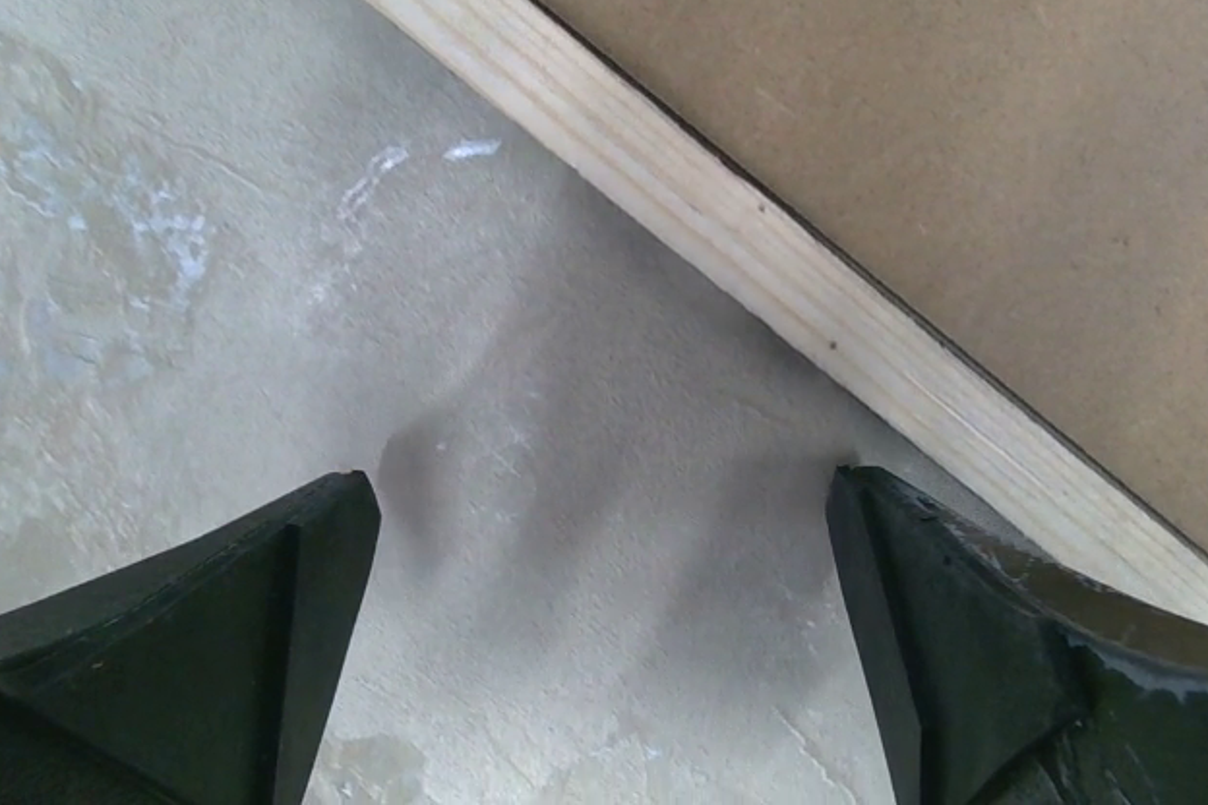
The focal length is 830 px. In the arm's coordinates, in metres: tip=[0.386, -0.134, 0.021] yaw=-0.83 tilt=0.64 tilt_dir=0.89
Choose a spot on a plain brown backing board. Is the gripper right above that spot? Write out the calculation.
Plain brown backing board: at (1085, 88)
Going straight down, the gripper lands at: (608, 481)
Error right in the image ~ 0.075 m
Error up in the image ~ 0.069 m
Image right, in the arm's axes = (cos(yaw), sin(yaw)) = (cos(-0.83), sin(-0.83)) = (0.675, -0.738)
Image up, in the arm's axes = (-sin(yaw), cos(yaw)) = (0.738, 0.675)
Move = error right * image right + error up * image up = 0.075 * (0.675, -0.738) + 0.069 * (0.738, 0.675) = (0.102, -0.009) m
New position = tip + move = (0.386, -0.134) + (0.102, -0.009) = (0.488, -0.143) m
Distance to move = sqrt(0.102**2 + (-0.009)**2) = 0.102 m
Lined up (within 0.02 m)? 0.102 >= 0.02, so no
